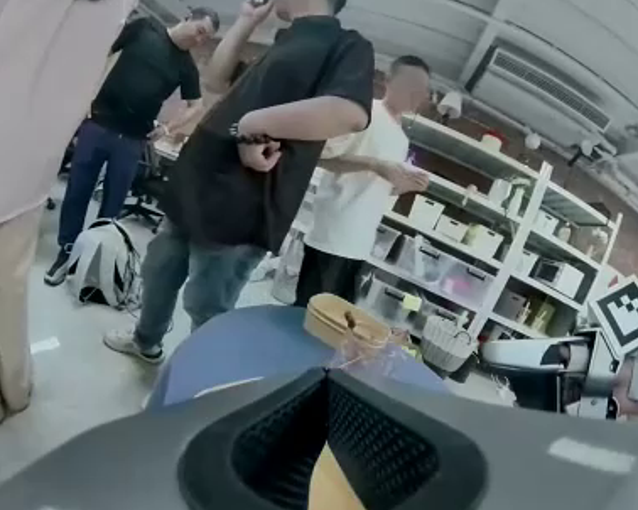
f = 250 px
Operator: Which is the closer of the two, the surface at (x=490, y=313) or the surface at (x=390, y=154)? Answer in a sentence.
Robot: In the comparison between the surface at (x=490, y=313) and the surface at (x=390, y=154), the closer to the camera is the surface at (x=390, y=154).
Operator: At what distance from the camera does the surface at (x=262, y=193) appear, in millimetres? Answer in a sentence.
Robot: Measured from the camera, the surface at (x=262, y=193) is 571 millimetres away.
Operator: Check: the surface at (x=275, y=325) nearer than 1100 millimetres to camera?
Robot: Yep.
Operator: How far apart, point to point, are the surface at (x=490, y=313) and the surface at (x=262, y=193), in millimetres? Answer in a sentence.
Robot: A straight line from the surface at (x=490, y=313) to the surface at (x=262, y=193) would be 2149 millimetres long.
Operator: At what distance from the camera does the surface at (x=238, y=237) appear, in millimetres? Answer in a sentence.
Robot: Along the camera's viewing axis, the surface at (x=238, y=237) is 589 millimetres out.
